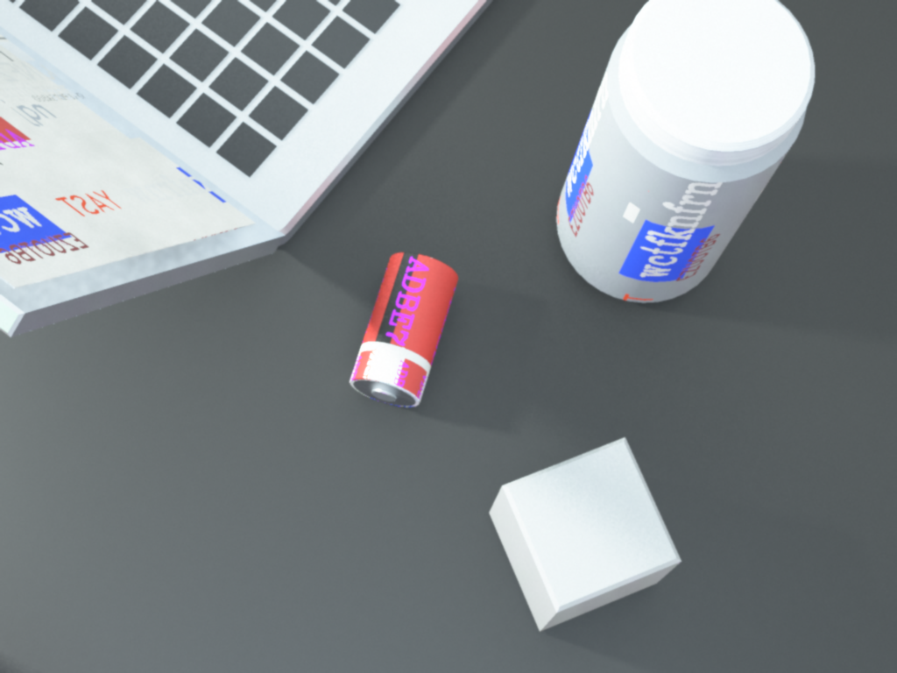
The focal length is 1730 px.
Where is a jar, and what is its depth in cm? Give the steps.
Pixel: (682, 142)
Opposite edges: (591, 110), (771, 176)
Size in pixels = √((771 - 591)² + (176 - 110)²) = 192 px
Physical size ≈ 6.2 cm
Distance from the camera = focal length × physical size / size in pixels = 1730 × 6.2 / 192 = 55.9 cm
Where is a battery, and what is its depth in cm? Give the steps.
Pixel: (404, 329)
Opposite edges: (381, 401), (428, 256)
Size in pixels = √((428 - 381)² + (401 - 256)²) = 152 px
Physical size ≈ 5.5 cm
Distance from the camera = focal length × physical size / size in pixels = 1730 × 5.5 / 152 = 62.6 cm
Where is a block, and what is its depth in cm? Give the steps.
Pixel: (582, 534)
Opposite edges: (555, 465), (612, 601)
Size in pixels = √((612 - 555)² + (601 - 465)²) = 147 px
Physical size ≈ 5.2 cm
Distance from the camera = focal length × physical size / size in pixels = 1730 × 5.2 / 147 = 61.2 cm
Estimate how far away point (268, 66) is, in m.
0.651
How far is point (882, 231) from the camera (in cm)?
66.5
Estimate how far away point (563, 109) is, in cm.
67.0
